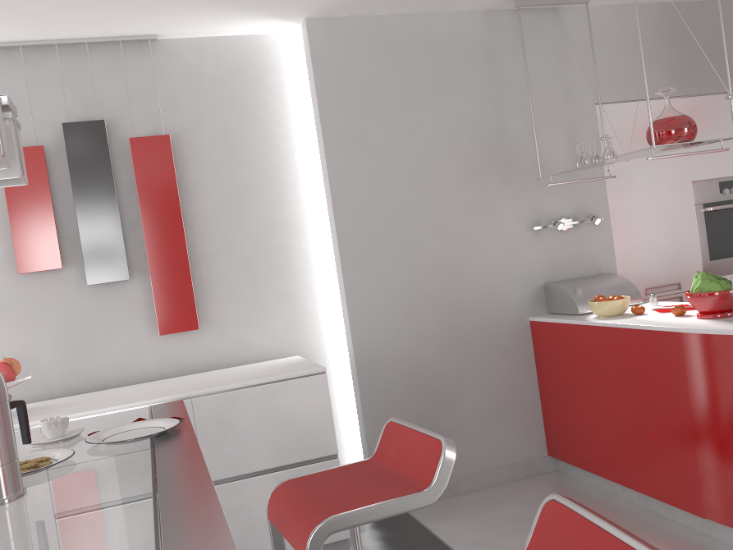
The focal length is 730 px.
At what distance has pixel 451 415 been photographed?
3.95m

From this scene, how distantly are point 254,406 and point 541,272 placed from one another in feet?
6.10

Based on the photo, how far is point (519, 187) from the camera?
409cm

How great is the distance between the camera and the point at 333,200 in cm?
378

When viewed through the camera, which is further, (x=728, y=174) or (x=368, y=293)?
(x=728, y=174)

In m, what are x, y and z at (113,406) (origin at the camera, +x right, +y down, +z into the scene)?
(-1.05, 0.55, 2.99)

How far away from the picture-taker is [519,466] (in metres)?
4.04

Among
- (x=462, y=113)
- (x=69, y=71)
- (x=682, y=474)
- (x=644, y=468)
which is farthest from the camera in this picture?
(x=462, y=113)

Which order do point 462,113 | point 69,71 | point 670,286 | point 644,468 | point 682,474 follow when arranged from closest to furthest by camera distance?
point 682,474 → point 644,468 → point 69,71 → point 462,113 → point 670,286

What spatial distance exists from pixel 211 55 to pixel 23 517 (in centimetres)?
308

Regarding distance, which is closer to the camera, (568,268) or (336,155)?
(336,155)

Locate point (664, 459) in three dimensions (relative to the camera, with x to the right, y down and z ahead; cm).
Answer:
(129, 80, 315)

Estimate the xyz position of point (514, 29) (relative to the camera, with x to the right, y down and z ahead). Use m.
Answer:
(0.83, -1.37, 4.10)

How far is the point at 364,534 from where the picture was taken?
11.6 feet

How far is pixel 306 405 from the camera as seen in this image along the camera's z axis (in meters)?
3.23

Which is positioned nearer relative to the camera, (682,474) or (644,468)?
(682,474)

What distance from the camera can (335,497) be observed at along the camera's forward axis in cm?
186

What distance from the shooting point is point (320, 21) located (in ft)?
12.4

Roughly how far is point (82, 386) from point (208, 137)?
1.41m

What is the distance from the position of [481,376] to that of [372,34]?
1.93 meters

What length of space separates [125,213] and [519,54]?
2.31m

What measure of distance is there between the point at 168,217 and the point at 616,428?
7.95 ft

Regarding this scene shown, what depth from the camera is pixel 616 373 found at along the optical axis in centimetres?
339
